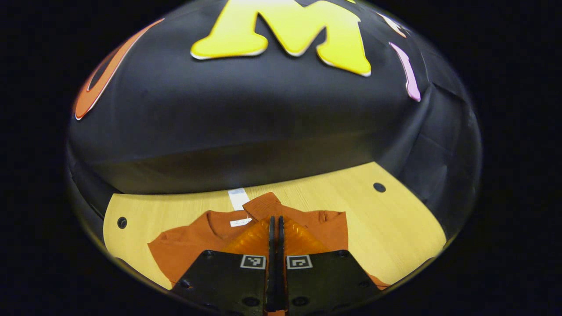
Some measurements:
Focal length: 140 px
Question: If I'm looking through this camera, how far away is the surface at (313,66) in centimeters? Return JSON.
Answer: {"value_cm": 16.0}

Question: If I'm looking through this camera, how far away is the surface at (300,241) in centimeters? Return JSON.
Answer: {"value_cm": 9.3}

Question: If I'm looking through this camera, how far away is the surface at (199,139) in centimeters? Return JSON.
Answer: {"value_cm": 18.6}

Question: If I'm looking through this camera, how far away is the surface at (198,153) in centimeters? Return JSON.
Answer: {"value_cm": 20.2}

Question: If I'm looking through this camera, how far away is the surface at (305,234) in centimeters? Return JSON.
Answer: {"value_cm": 10.3}

